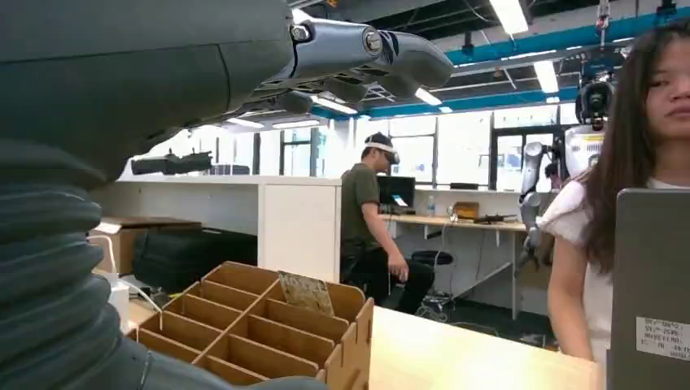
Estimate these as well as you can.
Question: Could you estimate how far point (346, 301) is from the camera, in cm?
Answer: The z-distance from the camera to point (346, 301) is 33.4 cm.

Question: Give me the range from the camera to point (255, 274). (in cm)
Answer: The depth of point (255, 274) is 38.4 cm.

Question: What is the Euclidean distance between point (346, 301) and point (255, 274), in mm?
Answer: The direct distance between point (346, 301) and point (255, 274) works out to 113 mm.

